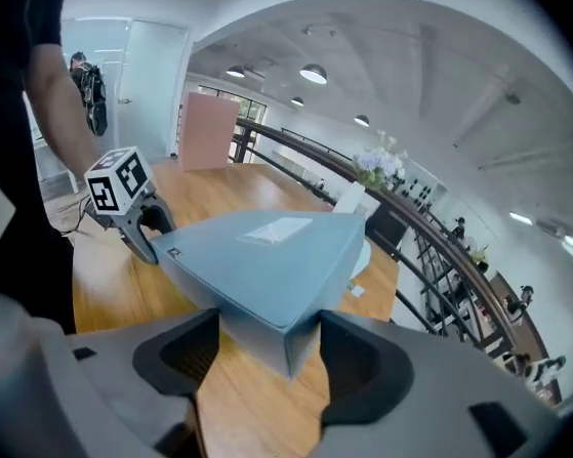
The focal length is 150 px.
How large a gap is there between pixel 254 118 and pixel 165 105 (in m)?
5.617

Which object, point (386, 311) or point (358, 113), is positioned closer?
point (386, 311)

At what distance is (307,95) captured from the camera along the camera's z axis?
5652 mm

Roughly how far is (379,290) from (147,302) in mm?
630

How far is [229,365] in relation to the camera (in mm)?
180

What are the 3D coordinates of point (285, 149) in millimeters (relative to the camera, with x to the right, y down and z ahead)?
(-1, -4158, 7562)

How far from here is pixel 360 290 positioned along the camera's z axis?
1.314ft

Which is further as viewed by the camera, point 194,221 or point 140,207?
point 194,221

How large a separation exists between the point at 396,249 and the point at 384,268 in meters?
0.279

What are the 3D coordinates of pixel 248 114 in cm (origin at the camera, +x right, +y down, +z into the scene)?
(-163.3, -530.0, 605.3)

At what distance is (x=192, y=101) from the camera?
40.6 cm

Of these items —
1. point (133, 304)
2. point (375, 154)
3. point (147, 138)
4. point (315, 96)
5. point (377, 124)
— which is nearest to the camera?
point (133, 304)

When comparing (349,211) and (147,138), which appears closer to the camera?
(349,211)

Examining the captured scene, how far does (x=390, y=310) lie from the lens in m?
0.413

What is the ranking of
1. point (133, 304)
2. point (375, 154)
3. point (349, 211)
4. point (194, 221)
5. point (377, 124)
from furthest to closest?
point (377, 124), point (349, 211), point (375, 154), point (194, 221), point (133, 304)

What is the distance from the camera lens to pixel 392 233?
15.799ft

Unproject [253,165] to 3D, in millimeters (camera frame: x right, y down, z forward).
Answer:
(-198, -395, 903)

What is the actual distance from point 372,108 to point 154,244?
7.142 meters

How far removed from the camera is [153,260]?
22.0 cm

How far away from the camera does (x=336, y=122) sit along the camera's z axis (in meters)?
5.821

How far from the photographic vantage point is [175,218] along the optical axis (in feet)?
1.171

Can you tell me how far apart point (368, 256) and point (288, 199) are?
1.347 ft

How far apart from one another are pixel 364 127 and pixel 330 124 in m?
1.493
